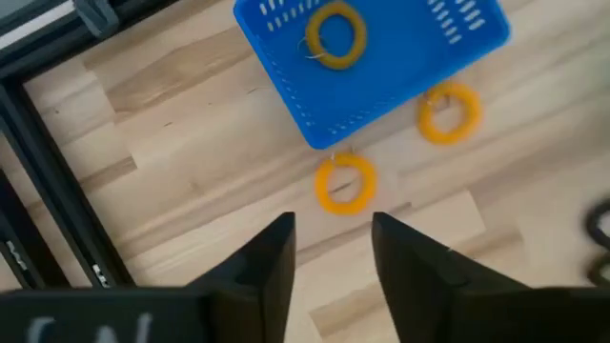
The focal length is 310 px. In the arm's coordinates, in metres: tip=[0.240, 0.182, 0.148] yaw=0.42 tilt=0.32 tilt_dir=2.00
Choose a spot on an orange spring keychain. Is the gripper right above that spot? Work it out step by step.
Orange spring keychain: pixel (345, 183)
Spot straight below the gripper: (321, 191)
Gap right in the picture ≈ 0.022 m
Gap up in the picture ≈ 0.007 m
Picture right, in the arm's axes = (cos(yaw), sin(yaw)) = (cos(0.42), sin(0.42)) = (0.913, 0.408)
Picture up, in the arm's axes = (-sin(yaw), cos(yaw)) = (-0.408, 0.913)
Move = gap right × picture right + gap up × picture up = 0.022 × (0.913, 0.408) + 0.007 × (-0.408, 0.913) = (0.017, 0.015) m
Target = tip + move = (0.240, 0.182) + (0.017, 0.015) = (0.257, 0.197) m
Distance to move = √(0.017² + 0.015²) = 0.023 m
Lined up (within 0.02 m)? 0.023 ≥ 0.02, so no
